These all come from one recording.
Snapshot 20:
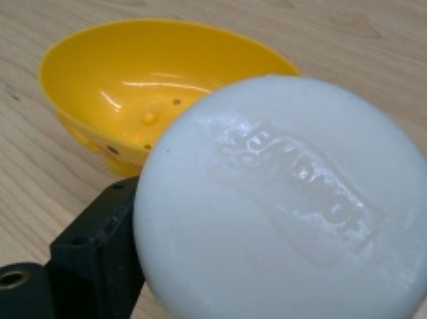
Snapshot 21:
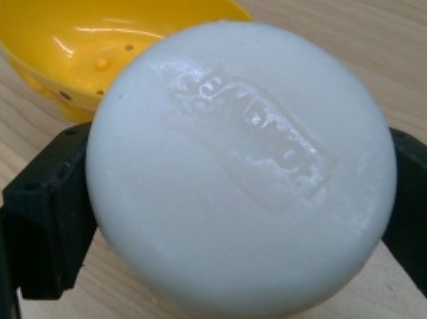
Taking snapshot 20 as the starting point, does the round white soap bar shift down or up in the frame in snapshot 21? Up
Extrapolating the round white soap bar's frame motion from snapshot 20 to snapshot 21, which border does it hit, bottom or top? Top
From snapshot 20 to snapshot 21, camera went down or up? Down
